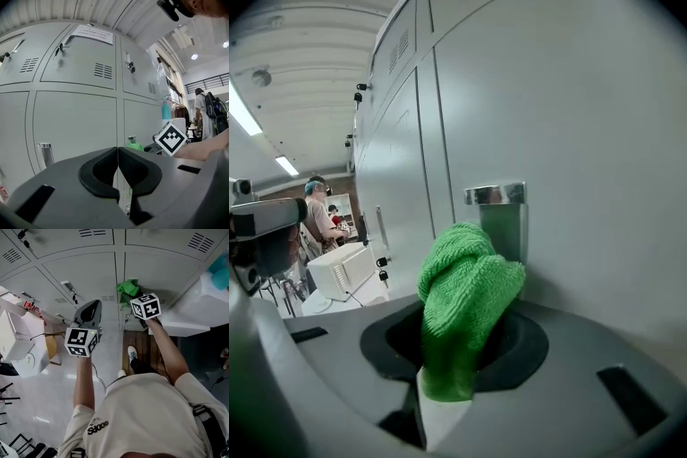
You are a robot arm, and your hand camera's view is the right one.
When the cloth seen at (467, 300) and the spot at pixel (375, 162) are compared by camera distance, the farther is the spot at pixel (375, 162).
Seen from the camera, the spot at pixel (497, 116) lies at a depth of 6 centimetres.
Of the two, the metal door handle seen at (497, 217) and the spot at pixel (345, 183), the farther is the spot at pixel (345, 183).
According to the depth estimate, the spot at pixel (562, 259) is 6 centimetres from the camera.
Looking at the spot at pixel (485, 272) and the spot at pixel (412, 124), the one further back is the spot at pixel (412, 124).
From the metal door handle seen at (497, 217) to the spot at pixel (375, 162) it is 29 centimetres.
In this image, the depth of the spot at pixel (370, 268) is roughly 97 centimetres.
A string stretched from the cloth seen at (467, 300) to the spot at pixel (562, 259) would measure 5 centimetres.
